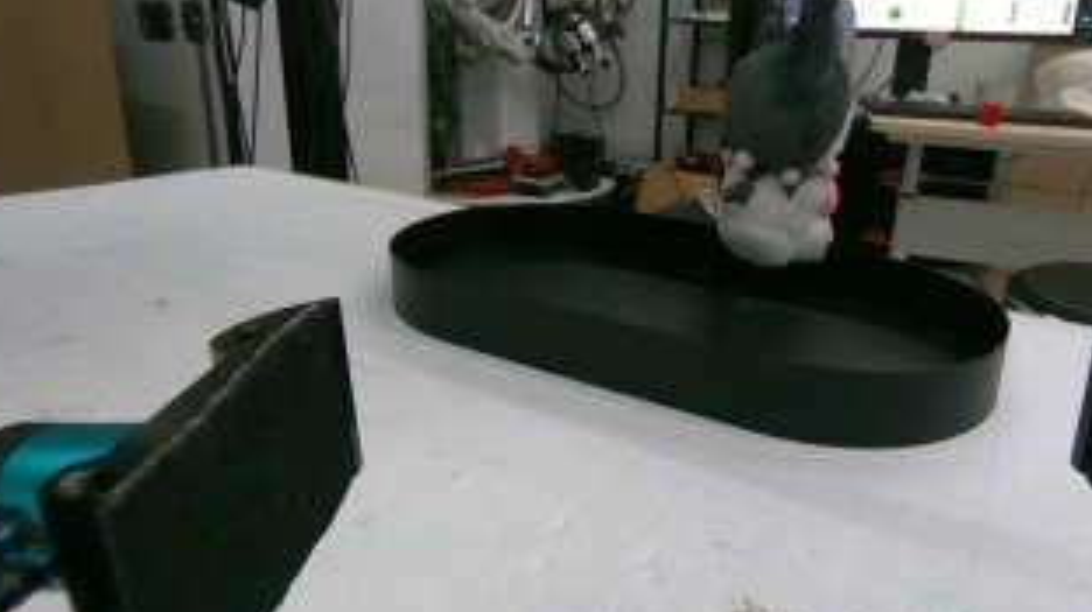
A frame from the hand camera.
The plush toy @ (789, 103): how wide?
approximately 5.4 cm
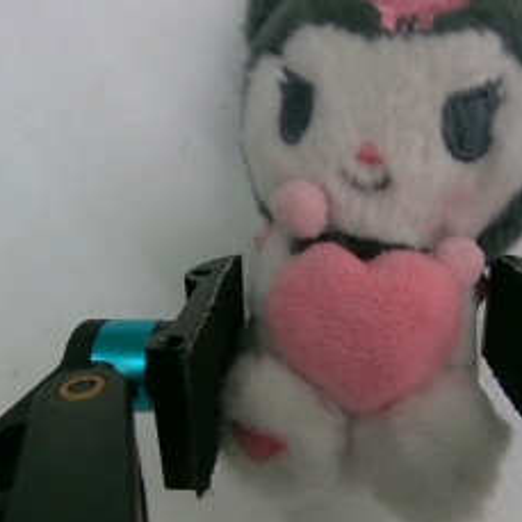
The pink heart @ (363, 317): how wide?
approximately 2.5 cm
